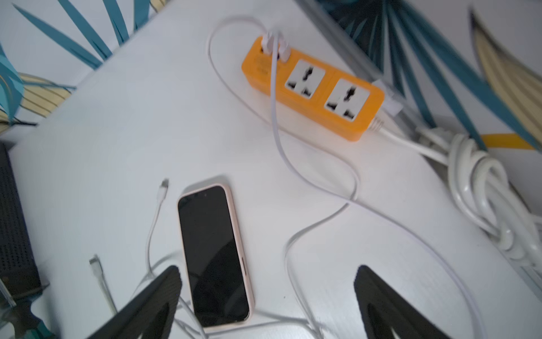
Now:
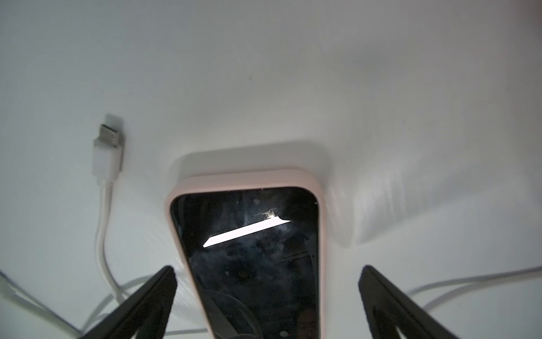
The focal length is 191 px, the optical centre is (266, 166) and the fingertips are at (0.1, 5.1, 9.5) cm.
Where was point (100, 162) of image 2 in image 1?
[160, 191]
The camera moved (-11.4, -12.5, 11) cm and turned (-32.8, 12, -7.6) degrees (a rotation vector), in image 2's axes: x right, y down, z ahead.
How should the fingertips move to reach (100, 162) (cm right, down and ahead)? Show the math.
Match in image 1: (160, 191)
Lens distortion: small
Without the rotation = (160, 191) rotated by (32.8, -12, 7.6) degrees = (84, 46)
Shift in y = 46 - 162 = -116 px
Pixels from centre = 46 - 166 = -120 px
Depth = (focal length * move down - pixels from centre * move ahead) / shift = (191 * (-12.5) - (-120) * 11) / (-116) = (-2387.5 - (-1320)) / (-116) = -1067.5 / (-116) = 9.2 cm
Right of the camera = (x - centre x) * depth / focal length = (100 - 266) * 9.2 / 191 = -8.0 cm
Down from the camera = (y - centre y) * depth / focal length = (162 - 166) * 9.2 / 191 = -0.2 cm
From the fingertips = (right, down, depth) - fingertips = (-8.0, -0.2, 9.2) - (0.1, 5.1, 9.5) = (-8.1, -5.3, -0.3) cm
Between the fingers? no
